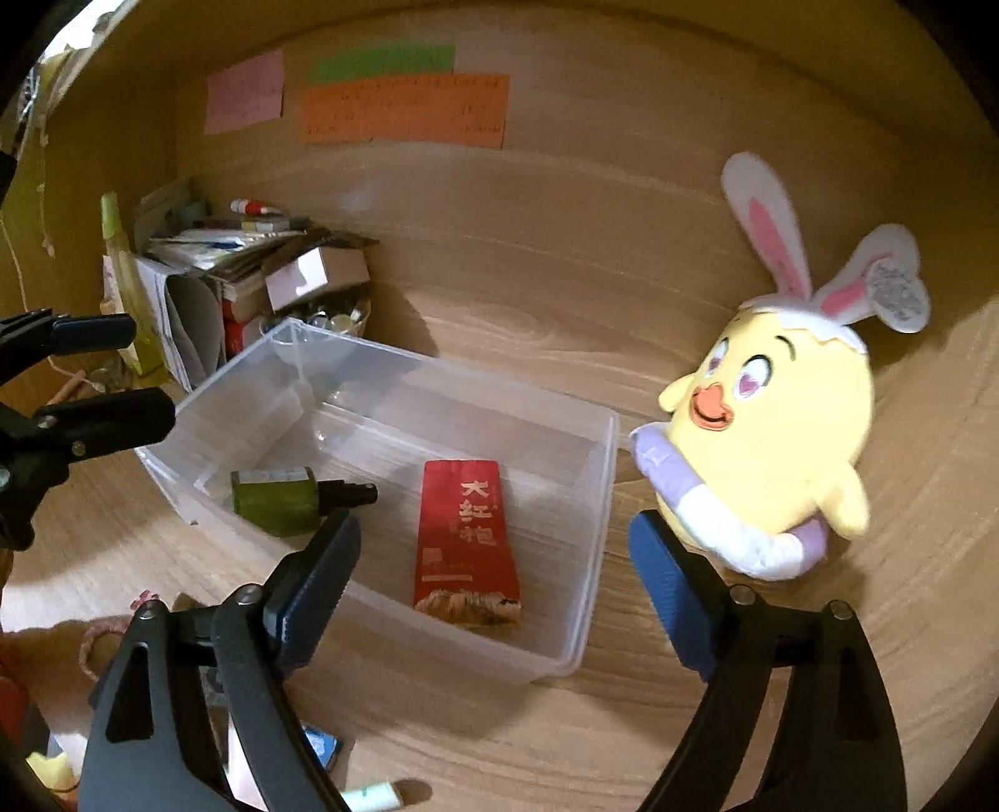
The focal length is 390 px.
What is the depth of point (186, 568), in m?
0.18
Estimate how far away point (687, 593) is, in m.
0.07
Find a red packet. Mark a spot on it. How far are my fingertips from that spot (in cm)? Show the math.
Where the fingertips would meet: pixel (495, 521), depth: about 12.9 cm
Red packet: pixel (466, 573), depth: about 19.1 cm
Ahead = object depth - fingertip depth = 19.1 - 12.9 = 6.2 cm
Right of the fingertips: about -1.5 cm
Down from the fingertips: about 4.7 cm
Distance = sqrt(ahead^2 + right^2 + down^2) = sqrt(6.2^2 + (-1.5)^2 + 4.7^2) = 7.9 cm
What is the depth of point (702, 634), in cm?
6.2
